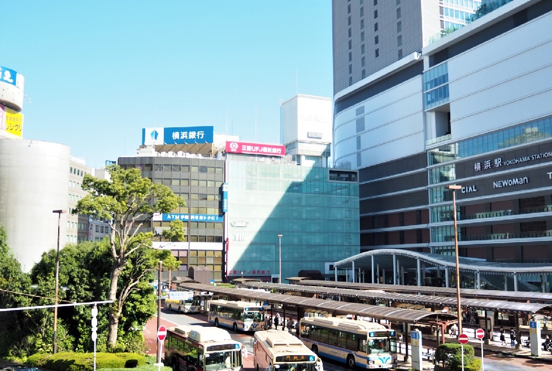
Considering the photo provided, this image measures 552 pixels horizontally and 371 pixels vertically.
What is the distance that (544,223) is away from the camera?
76725 mm

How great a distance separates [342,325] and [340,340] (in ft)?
3.25

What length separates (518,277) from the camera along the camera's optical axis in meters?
76.7

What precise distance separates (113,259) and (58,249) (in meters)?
3.79

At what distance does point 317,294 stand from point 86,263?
28.2 metres

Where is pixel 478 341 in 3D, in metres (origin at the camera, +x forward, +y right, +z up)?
(41.86, 15.59, -12.00)

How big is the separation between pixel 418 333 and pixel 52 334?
24.1 metres

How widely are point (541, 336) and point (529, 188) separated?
41011 mm

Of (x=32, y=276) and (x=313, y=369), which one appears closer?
(x=313, y=369)

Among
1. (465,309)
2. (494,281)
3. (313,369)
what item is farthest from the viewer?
(494,281)

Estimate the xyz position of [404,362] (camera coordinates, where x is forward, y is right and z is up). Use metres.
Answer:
(35.07, 8.32, -11.45)

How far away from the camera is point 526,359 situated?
3606 cm

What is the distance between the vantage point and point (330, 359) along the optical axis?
118ft

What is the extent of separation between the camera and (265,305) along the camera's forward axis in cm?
5922

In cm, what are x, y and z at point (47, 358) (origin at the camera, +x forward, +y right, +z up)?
(3307, -1405, -1065)

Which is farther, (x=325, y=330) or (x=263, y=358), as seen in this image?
(x=325, y=330)

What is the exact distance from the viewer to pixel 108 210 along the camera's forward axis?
3598 cm

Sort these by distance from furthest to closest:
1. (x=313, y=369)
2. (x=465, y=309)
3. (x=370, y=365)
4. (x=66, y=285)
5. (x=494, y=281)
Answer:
(x=494, y=281) → (x=465, y=309) → (x=66, y=285) → (x=370, y=365) → (x=313, y=369)

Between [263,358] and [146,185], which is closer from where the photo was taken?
[263,358]

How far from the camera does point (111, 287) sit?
36179mm

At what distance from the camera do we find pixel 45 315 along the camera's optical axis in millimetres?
36211

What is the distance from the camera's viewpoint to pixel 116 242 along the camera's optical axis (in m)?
38.0

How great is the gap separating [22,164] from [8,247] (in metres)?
7.85
